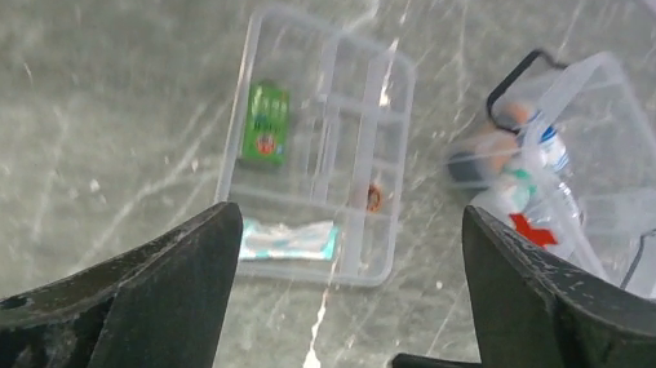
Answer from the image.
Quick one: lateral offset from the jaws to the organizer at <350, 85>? left 2 centimetres
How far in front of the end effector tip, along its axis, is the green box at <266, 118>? 18 centimetres
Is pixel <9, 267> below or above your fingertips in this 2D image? below
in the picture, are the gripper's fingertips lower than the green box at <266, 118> yes
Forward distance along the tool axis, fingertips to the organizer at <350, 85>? 26 centimetres
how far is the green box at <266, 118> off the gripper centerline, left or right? left 8 centimetres
